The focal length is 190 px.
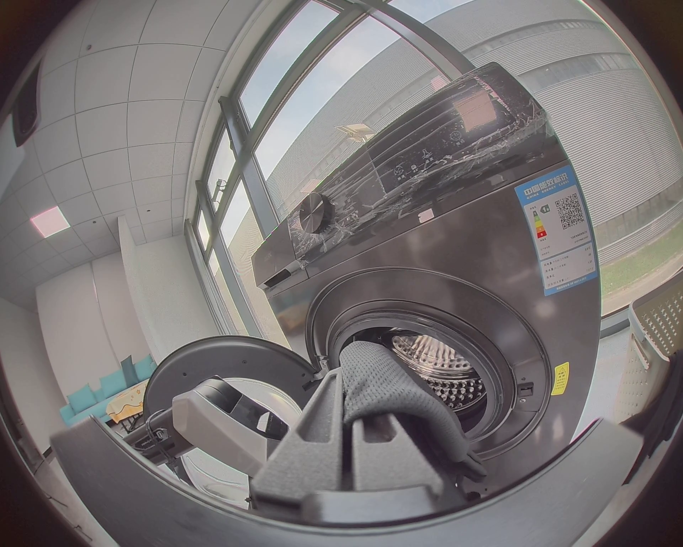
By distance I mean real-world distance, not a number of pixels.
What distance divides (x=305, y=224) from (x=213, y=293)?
378.8 cm

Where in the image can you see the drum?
[434, 371]

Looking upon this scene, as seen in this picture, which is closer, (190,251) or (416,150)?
(416,150)

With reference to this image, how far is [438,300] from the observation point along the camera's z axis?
0.679 feet

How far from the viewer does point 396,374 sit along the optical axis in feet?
0.254

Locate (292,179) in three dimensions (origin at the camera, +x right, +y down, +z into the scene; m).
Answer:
(-0.362, -0.689, 1.242)

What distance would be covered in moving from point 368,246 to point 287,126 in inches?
57.81

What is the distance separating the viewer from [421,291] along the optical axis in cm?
21.7

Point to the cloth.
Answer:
(387, 392)

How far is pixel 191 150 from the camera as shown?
169.3cm

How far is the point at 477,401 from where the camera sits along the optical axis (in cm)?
26.4

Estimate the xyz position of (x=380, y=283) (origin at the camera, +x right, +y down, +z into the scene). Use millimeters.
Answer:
(52, 14, 249)

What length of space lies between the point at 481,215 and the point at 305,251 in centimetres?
24.7

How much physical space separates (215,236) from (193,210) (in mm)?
1332

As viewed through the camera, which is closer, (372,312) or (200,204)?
(372,312)

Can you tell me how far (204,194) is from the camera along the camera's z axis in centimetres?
236.5

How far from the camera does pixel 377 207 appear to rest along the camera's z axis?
0.203 metres

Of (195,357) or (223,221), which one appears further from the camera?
(223,221)

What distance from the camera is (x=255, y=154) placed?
1.447 meters
